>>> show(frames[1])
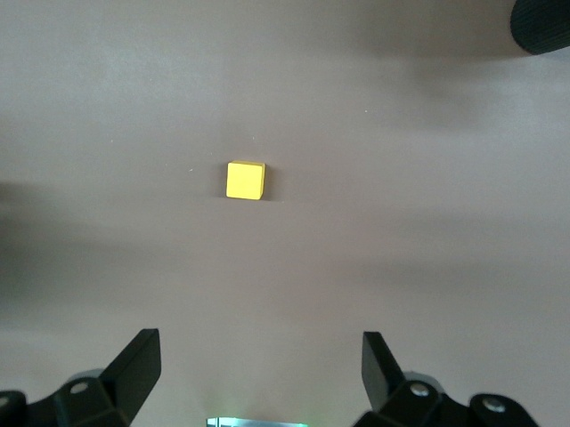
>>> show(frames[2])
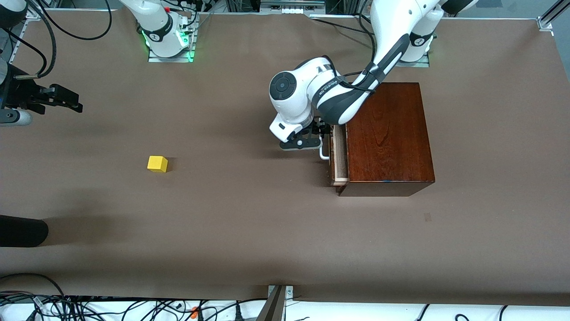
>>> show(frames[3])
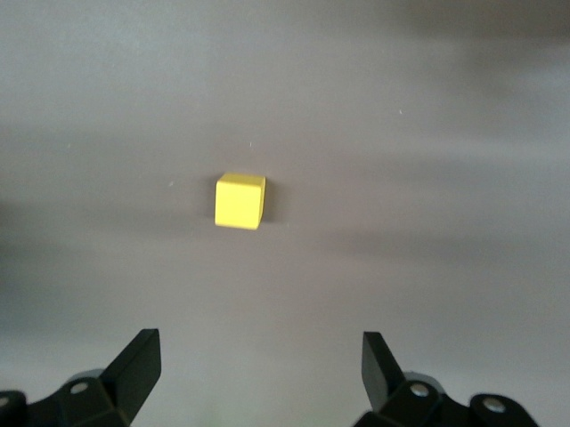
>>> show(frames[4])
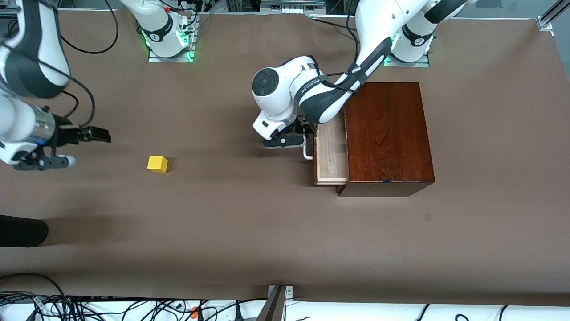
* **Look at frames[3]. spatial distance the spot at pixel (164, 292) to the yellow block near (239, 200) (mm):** 202
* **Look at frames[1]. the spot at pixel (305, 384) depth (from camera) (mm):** 635
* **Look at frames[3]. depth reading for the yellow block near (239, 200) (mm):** 377
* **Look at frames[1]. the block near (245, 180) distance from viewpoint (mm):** 495
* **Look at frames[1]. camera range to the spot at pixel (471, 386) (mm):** 623
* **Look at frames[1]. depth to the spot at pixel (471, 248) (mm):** 560
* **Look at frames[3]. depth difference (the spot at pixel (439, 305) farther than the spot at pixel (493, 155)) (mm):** 72
